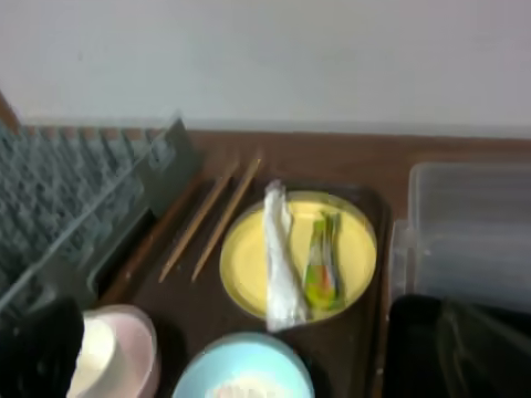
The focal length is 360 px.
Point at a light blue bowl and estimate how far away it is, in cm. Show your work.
Position in the image: (247, 353)
Edges: (189, 365), (303, 365)
Size in pixels = 303 − 189 = 114 px
True size ≈ 10.1 cm
Depth = focal length × true size / size in pixels = 360 × 10.1 / 114 = 31.9 cm
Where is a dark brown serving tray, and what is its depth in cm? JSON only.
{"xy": [195, 314], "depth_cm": 41.4}
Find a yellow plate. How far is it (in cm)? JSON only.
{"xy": [243, 263], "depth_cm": 45.3}
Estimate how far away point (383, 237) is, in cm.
43.7
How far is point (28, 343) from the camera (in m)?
0.077
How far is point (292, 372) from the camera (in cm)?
30.2
